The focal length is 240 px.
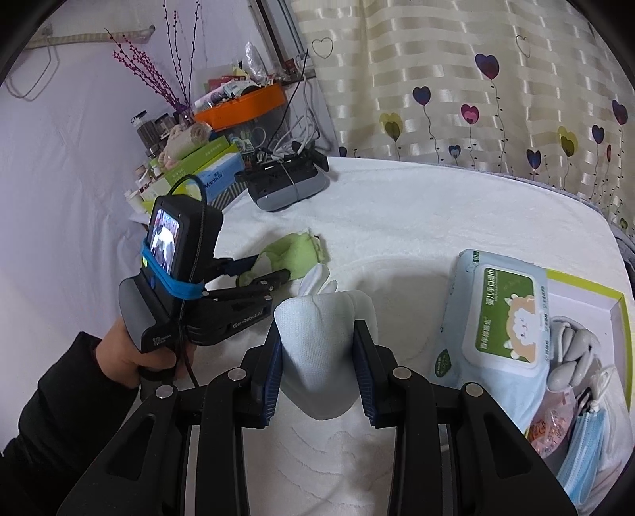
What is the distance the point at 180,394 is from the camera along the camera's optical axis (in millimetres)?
70

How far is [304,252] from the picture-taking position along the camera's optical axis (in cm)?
28.2

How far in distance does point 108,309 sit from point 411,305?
1252 millimetres

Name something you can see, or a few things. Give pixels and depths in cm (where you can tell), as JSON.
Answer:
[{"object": "white sock", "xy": [318, 345], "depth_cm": 9.9}, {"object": "wipes pack", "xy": [500, 318], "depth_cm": 12.9}, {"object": "green-rimmed box", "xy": [587, 286]}, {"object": "blue mask", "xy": [587, 449]}]

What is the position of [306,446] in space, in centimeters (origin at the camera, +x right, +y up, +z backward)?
(-0.8, -15.4, -16.7)

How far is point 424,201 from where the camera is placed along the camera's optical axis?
329 millimetres

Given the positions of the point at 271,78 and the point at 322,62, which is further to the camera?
the point at 271,78

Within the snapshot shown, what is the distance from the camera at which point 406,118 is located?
0.46 meters

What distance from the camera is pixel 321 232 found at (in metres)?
0.34

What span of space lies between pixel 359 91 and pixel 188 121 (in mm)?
654

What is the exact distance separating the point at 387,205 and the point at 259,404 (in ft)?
1.09

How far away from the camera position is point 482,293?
149 mm

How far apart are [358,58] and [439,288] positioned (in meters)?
0.49

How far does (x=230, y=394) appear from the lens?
6.7cm

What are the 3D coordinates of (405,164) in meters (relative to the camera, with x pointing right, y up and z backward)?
(0.169, 0.191, -0.410)

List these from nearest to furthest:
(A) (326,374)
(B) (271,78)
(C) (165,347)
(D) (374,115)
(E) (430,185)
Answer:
(A) (326,374) < (C) (165,347) < (E) (430,185) < (D) (374,115) < (B) (271,78)

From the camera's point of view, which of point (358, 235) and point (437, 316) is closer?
point (437, 316)

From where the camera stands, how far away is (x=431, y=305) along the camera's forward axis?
224mm
